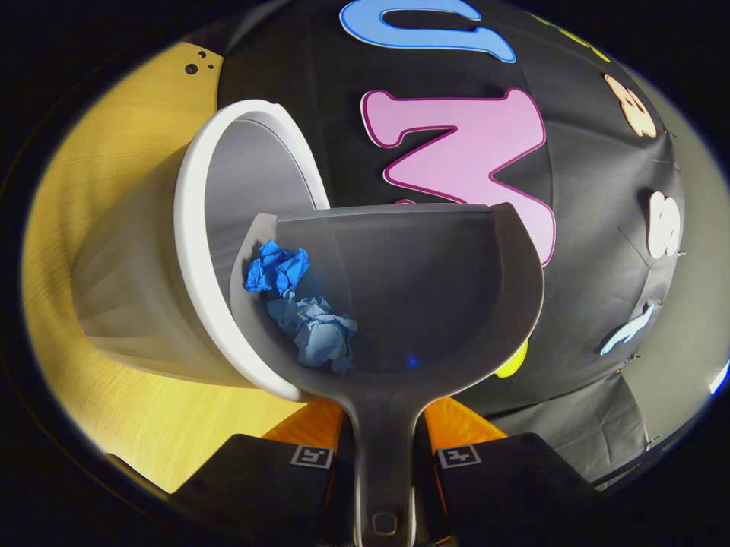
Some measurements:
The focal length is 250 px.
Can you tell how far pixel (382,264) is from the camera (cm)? Looks like 16.8 cm.
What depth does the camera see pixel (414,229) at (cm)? 16.9 cm from the camera.
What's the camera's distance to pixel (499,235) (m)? Maybe 0.159 m.
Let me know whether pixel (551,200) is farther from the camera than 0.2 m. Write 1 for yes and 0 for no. 1
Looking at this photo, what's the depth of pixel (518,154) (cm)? It's roughly 26.8 cm from the lens.
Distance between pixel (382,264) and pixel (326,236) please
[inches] 1.9 in
